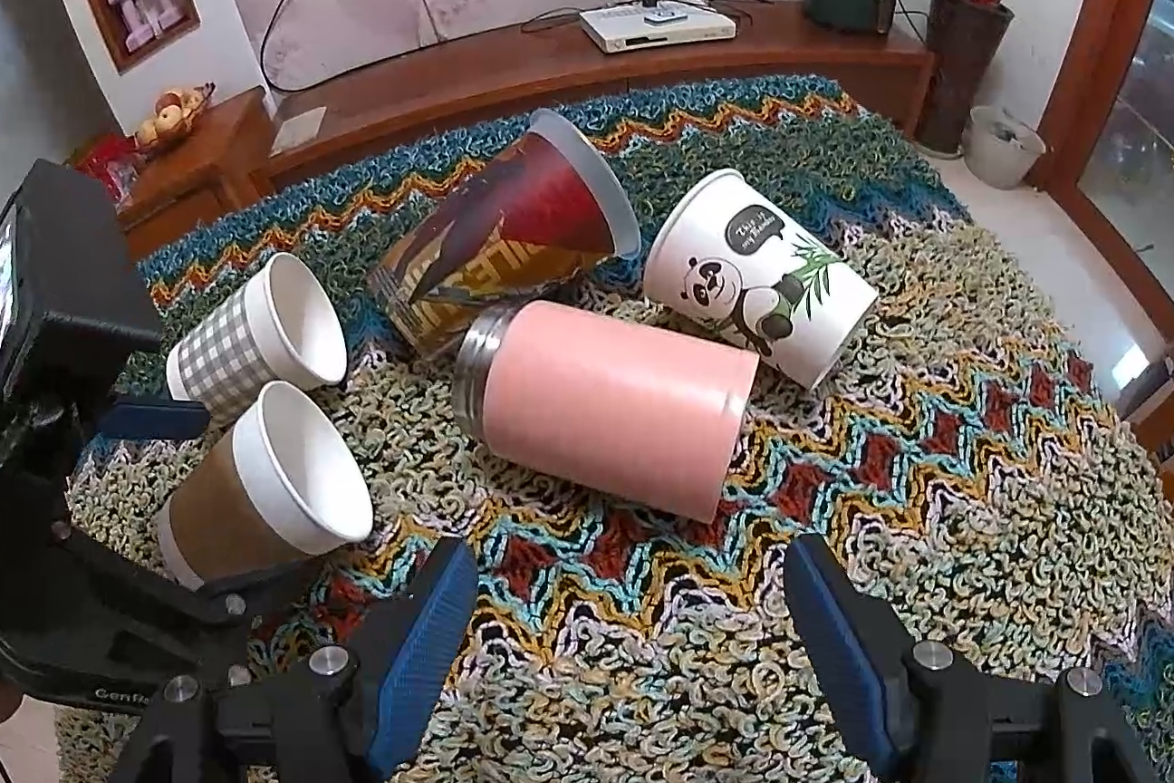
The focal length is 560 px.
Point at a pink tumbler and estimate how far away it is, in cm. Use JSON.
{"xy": [616, 407], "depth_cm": 18.1}
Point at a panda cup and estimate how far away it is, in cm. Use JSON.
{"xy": [732, 264], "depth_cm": 21.4}
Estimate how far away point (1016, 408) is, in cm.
23.6
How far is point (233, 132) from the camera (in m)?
0.850
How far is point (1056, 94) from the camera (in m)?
1.138
